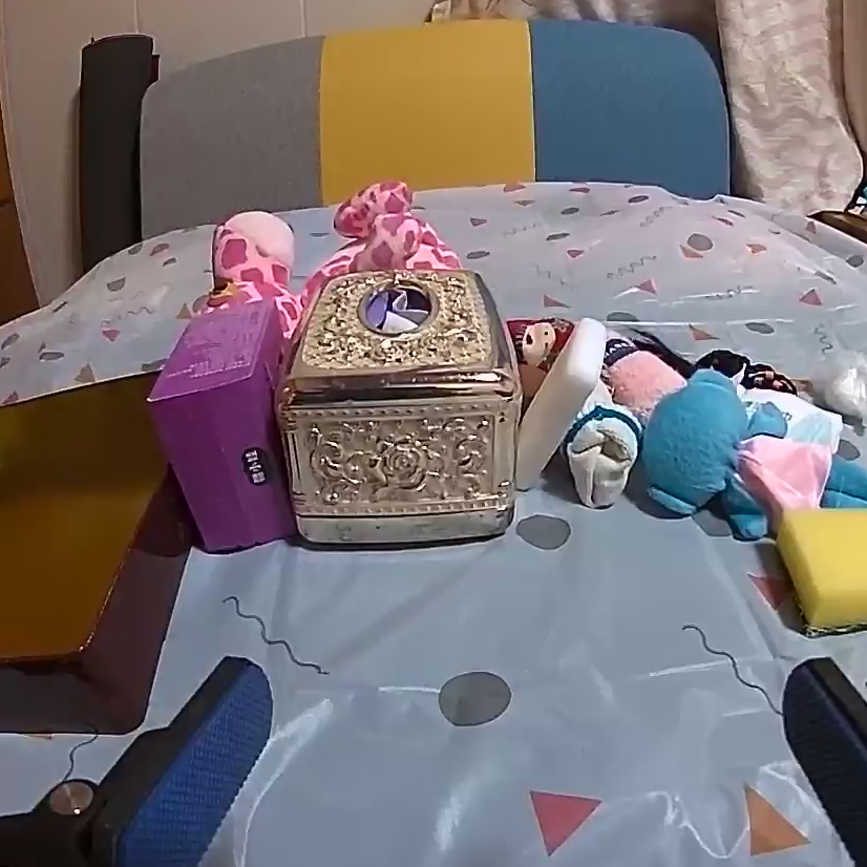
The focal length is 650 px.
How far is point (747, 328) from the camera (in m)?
0.612
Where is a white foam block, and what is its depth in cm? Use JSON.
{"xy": [565, 392], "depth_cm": 34.2}
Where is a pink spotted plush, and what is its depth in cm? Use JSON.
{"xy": [372, 234], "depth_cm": 43.3}
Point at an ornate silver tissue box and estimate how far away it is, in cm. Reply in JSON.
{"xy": [398, 423], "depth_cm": 30.3}
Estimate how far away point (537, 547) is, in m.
0.350
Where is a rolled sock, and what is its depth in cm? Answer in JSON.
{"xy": [601, 455], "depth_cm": 36.5}
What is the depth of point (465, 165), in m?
1.035
